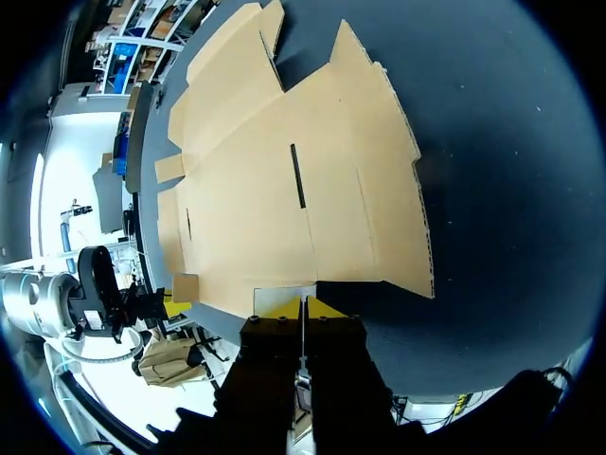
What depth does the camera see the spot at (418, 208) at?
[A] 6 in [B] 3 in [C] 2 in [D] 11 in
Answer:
B
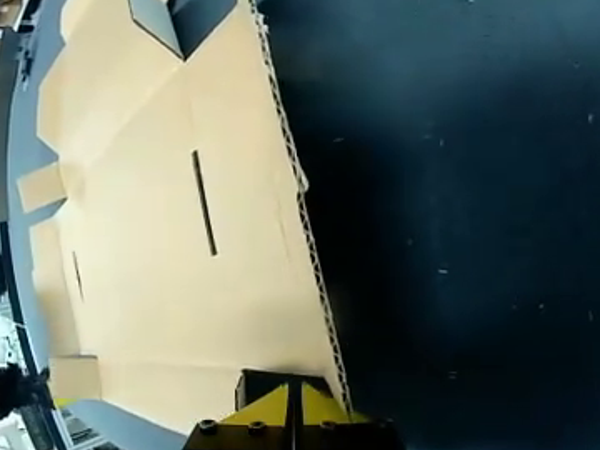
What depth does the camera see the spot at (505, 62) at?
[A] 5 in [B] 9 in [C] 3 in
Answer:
C
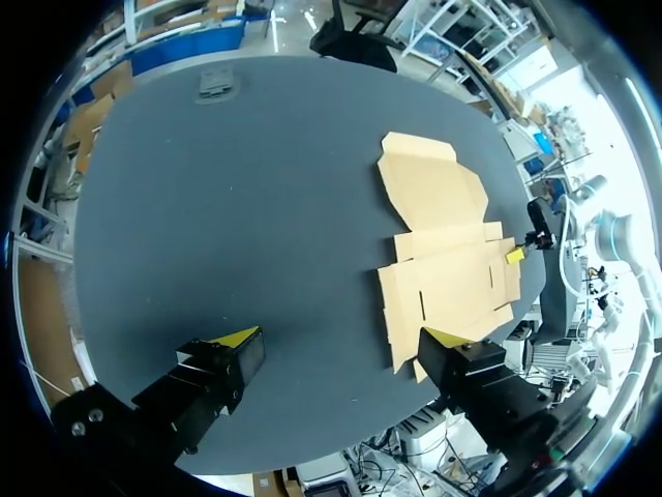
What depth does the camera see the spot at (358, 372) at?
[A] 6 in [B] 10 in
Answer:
B
